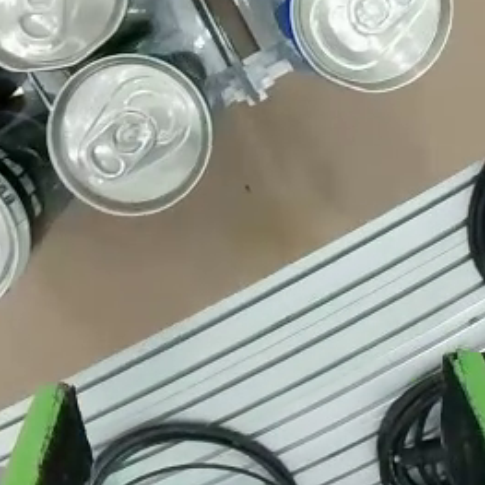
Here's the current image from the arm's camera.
**What's the can tops's width?
A: 1.6 centimeters B: 2.8 centimeters C: 5.1 centimeters**
C

**What distance is the can tops from the camera at?
A: 20.2 centimeters B: 11.3 centimeters**
A

